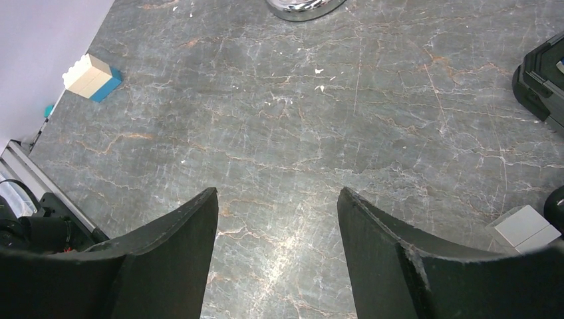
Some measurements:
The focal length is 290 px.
1. camera to the spot at (x=255, y=141) distance pls
377 millimeters.
2. camera to the spot at (x=13, y=157) distance pls
595 millimeters.
3. camera to the spot at (x=42, y=244) distance pls
413 millimeters.
4. camera to the spot at (x=473, y=238) distance pls
262 millimeters.
5. camera to the spot at (x=168, y=52) distance pls
485 millimeters.
6. camera to the spot at (x=241, y=222) distance pls
357 millimeters.
7. How far is the spot at (x=344, y=57) from me, looking through this camera?
356 millimeters.
8. Checking: how far is the spot at (x=344, y=57) from the spot at (x=473, y=238)?
242 millimeters.
